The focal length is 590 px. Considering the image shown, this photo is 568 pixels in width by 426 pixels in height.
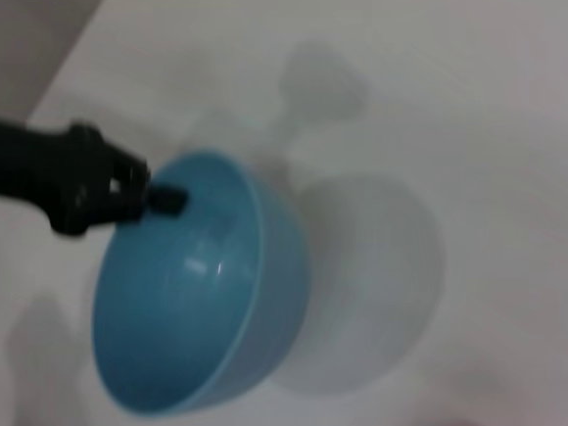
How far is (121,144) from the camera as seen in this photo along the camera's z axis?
56.2 centimetres

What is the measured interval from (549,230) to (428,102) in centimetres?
11.8

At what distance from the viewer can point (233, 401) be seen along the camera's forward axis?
14.82 inches

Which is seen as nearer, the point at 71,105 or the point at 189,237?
the point at 189,237

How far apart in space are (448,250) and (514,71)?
116 mm

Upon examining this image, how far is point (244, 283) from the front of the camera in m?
0.372

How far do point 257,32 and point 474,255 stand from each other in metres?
0.288

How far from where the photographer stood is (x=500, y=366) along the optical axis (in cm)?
29.4

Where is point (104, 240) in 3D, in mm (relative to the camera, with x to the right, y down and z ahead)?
(-157, 24, 520)

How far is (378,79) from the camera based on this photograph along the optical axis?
412 mm

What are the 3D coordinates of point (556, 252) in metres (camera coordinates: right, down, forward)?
(0.137, 0.020, 0.300)

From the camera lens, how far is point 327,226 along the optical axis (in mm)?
387

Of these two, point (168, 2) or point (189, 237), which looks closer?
point (189, 237)

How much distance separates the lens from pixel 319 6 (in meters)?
0.478

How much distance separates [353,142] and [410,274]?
0.107 meters

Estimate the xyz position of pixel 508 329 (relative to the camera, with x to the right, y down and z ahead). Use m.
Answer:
(0.112, 0.058, 0.299)

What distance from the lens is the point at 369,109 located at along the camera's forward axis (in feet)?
1.331

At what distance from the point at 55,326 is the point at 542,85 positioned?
1.370 feet

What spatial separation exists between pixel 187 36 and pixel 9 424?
0.378m

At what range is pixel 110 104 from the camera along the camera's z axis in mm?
603

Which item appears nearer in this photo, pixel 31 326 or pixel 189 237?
pixel 189 237
